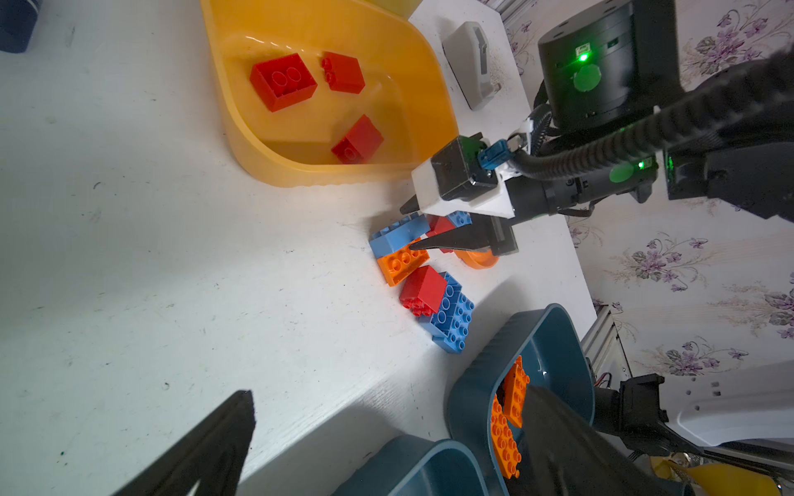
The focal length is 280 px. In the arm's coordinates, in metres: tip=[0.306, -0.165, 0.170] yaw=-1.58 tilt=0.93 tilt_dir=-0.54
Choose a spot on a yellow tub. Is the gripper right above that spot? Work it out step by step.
Yellow tub: at (282, 141)
Spot straight below the gripper: (273, 368)
Gap right in the image ≈ -0.016 m (as if seen from straight overhead; perspective puts the point's pixel right of the landing spot)
Gap up in the image ≈ 0.185 m
Image right, in the arm's axes = (cos(yaw), sin(yaw)) = (cos(-1.58), sin(-1.58)) = (-0.009, -1.000)
Image up, in the arm's axes = (-sin(yaw), cos(yaw)) = (1.000, -0.009)
Move = gap right × image right + gap up × image up = -0.016 × (-0.009, -1.000) + 0.185 × (1.000, -0.009) = (0.185, 0.014) m
Goal = tip + move = (0.306, -0.165) + (0.185, 0.014) = (0.491, -0.151) m
Distance to move = √(0.185² + 0.014²) = 0.186 m
Lined up (within 0.02 m)? 0.186 ≥ 0.02, so no
